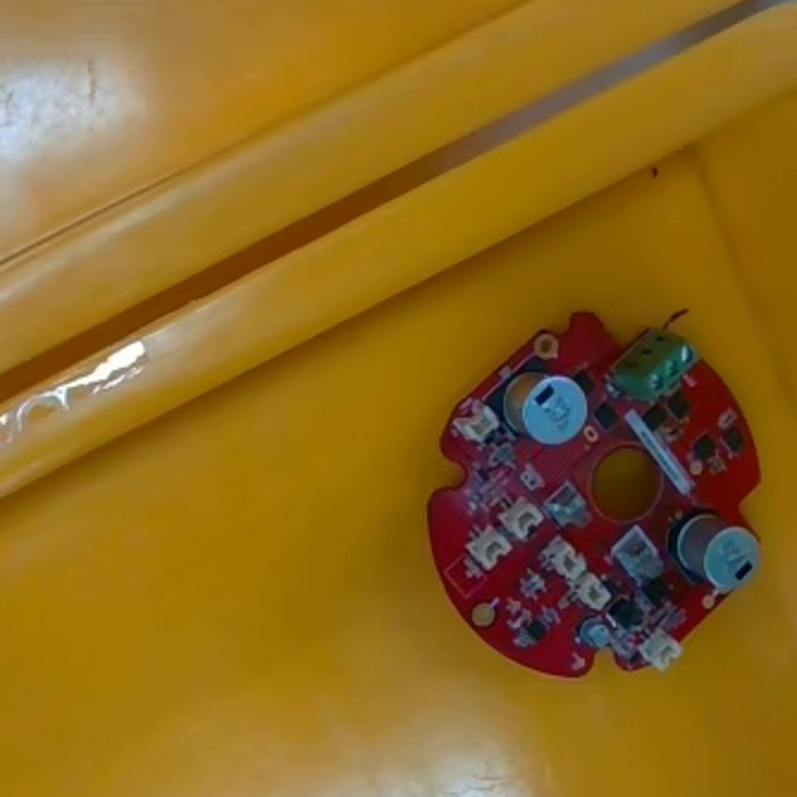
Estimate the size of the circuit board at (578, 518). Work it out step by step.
Actual size ≈ 9.1 cm
Edges: (471, 626), (719, 378)
Apparent size = √((719 − 471)² + (626 − 378)²) = 351 px
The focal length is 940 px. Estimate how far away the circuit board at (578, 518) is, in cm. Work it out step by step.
Depth = focal length × actual size / apparent size = 940 × 9.1 / 351 = 24.4 cm
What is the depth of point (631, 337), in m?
0.24
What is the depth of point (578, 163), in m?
0.17
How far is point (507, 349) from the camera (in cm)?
23.6
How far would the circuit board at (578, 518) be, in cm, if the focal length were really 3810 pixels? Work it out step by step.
Depth = focal length × actual size / apparent size = 3810 × 9.1 / 351 = 98.8 cm
